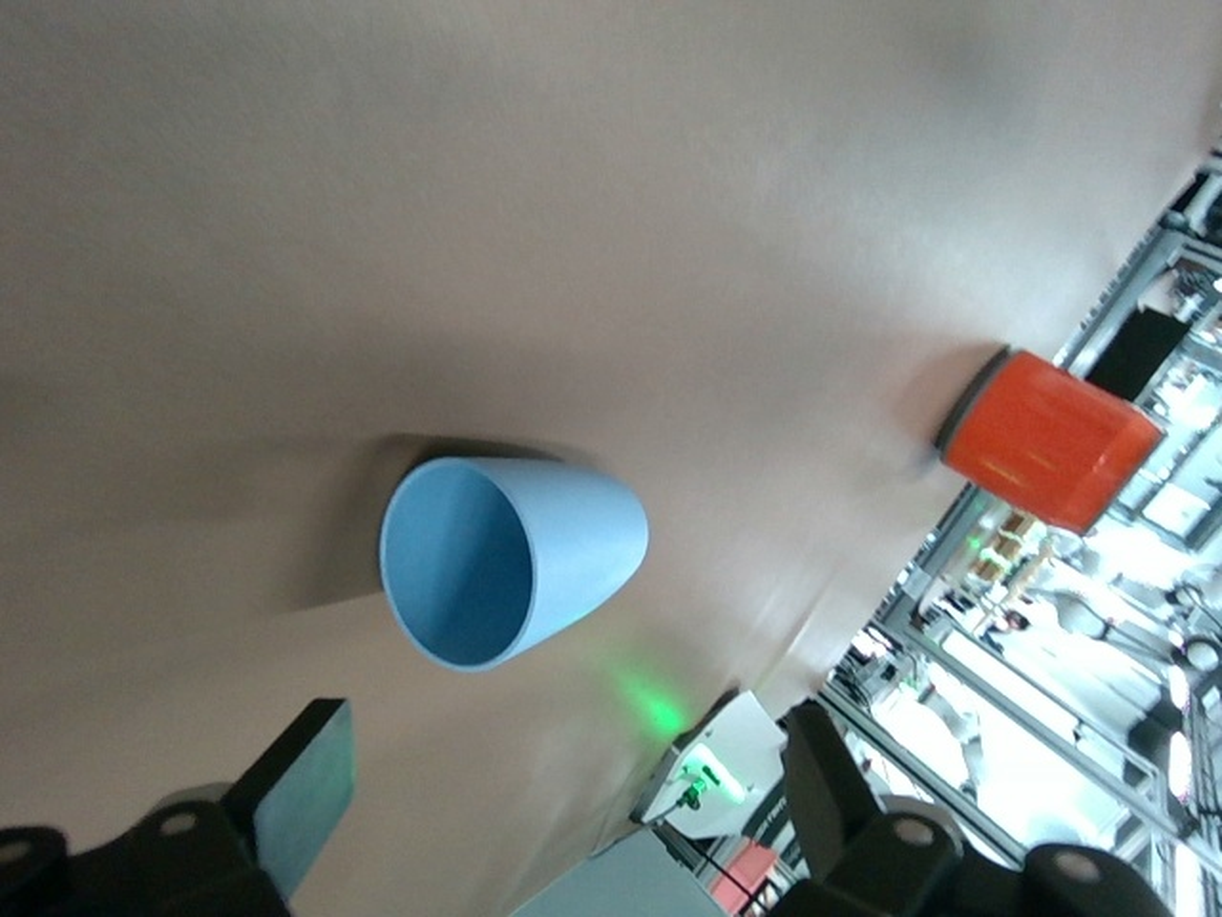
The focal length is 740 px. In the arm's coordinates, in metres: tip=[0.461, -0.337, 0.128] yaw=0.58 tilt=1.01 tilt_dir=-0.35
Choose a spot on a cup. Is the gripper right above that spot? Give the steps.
Cup: pixel (508, 558)
Where the gripper would land: (281, 437)
Gap right in the image ≈ 0.061 m
Gap up in the image ≈ -0.110 m
Image right, in the arm's axes = (cos(yaw), sin(yaw)) = (cos(0.58), sin(0.58)) = (0.836, 0.548)
Image up, in the arm's axes = (-sin(yaw), cos(yaw)) = (-0.548, 0.836)
Move = gap right · image right + gap up · image up = 0.061 · (0.836, 0.548) + (-0.110) · (-0.548, 0.836) = (0.111, -0.059) m
New position = tip + move = (0.461, -0.337) + (0.111, -0.059) = (0.572, -0.396) m
Distance to move = √(0.111² + (-0.059)²) = 0.126 m
Lined up (within 0.02 m)? 0.126 ≥ 0.02, so no
